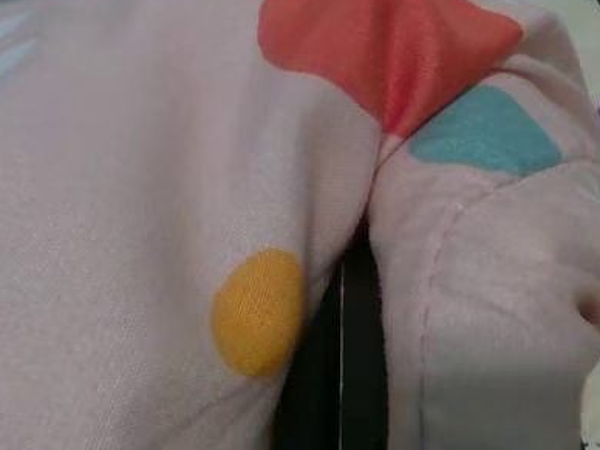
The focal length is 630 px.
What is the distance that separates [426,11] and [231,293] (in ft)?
0.19

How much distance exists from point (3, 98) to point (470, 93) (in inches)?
2.73

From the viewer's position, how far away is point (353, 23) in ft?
0.32

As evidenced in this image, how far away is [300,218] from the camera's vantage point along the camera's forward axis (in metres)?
0.08

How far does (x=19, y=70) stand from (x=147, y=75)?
0.02 m

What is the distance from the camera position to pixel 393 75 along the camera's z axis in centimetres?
9.7

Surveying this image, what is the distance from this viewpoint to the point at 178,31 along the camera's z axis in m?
0.10

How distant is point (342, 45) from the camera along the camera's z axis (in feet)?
0.31

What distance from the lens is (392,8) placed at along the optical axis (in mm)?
100

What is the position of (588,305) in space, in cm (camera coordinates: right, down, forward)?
(3.4, 0.9, 7.1)

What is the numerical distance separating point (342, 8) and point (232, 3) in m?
0.02

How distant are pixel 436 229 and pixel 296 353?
23mm

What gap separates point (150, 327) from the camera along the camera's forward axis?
67mm

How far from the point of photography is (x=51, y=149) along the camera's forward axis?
7.9cm

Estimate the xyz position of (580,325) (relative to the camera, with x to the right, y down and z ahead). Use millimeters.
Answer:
(31, 11, 67)

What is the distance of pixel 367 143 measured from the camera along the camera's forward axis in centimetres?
9.2

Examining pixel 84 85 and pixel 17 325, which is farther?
pixel 84 85

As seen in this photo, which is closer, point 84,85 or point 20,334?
point 20,334

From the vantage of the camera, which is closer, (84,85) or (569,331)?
(569,331)

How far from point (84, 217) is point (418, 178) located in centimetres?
4.4

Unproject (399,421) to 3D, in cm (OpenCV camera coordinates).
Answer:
(1.1, 2.0, 6.7)
